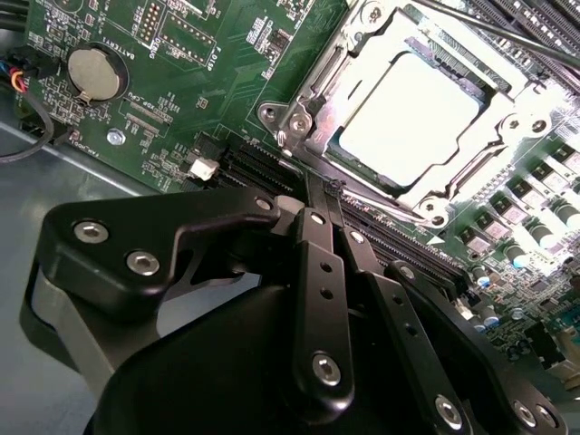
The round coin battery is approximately 23 mm in width.
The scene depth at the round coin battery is 139 mm.
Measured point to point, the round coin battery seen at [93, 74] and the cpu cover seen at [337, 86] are 95 mm apart.
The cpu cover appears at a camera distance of 134 mm.
